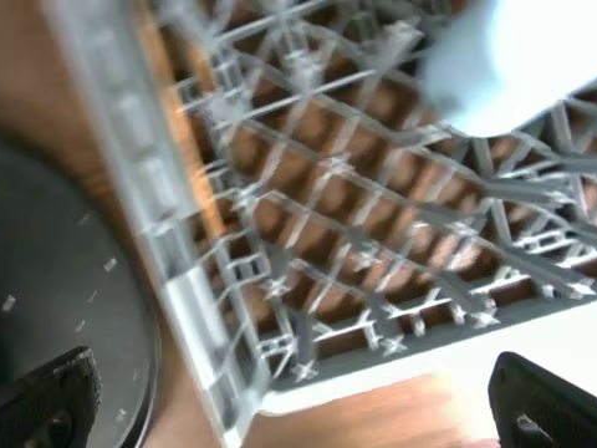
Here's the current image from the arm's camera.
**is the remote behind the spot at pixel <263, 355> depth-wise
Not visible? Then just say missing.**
missing

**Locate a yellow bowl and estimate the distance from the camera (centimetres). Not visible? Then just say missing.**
missing

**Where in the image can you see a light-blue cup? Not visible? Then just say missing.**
<529, 50>

